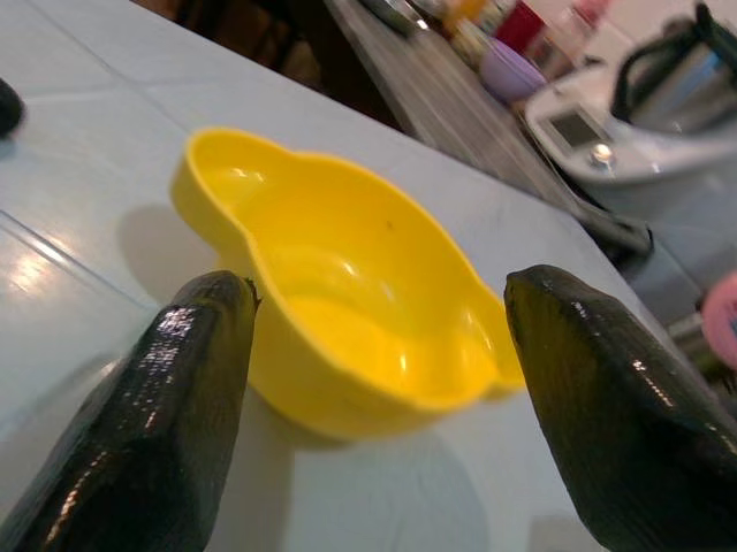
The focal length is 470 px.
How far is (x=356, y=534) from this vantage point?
0.150 metres

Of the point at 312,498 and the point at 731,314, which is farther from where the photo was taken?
the point at 731,314

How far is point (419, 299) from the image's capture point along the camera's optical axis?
0.742 feet

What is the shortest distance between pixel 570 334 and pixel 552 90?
3.271ft

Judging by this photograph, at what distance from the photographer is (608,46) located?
100.4 cm

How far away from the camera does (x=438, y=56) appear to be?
2.882 feet

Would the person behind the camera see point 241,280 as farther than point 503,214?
No

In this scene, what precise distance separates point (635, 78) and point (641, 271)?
1.181 ft

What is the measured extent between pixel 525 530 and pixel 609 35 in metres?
1.107

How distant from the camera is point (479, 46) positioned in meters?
1.009

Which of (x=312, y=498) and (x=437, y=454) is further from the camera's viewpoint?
(x=437, y=454)

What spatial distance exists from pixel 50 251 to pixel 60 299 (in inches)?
0.75

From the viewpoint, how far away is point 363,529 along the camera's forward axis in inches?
5.99

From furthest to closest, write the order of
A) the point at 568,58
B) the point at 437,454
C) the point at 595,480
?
the point at 568,58 → the point at 437,454 → the point at 595,480

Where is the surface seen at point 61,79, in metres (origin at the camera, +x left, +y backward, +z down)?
(0.130, -0.198, -0.081)

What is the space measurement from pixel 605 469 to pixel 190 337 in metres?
0.063

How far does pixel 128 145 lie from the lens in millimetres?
197

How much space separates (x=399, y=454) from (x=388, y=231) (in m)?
0.099

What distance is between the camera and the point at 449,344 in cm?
21.0

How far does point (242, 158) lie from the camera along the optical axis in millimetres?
189

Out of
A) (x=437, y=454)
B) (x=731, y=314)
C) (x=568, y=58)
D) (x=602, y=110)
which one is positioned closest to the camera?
(x=437, y=454)

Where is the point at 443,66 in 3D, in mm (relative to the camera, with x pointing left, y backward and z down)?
(-138, -849, -372)

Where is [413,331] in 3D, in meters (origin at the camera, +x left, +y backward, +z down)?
(-0.022, -0.223, 0.029)
